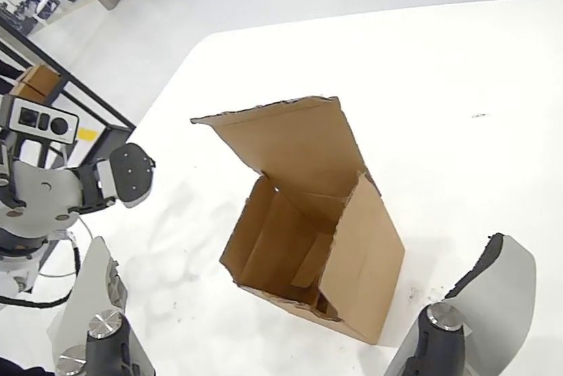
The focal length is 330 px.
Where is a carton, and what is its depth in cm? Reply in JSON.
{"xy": [358, 251], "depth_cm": 19.6}
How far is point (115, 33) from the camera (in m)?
3.442
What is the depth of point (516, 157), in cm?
24.5
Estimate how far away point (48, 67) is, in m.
1.163
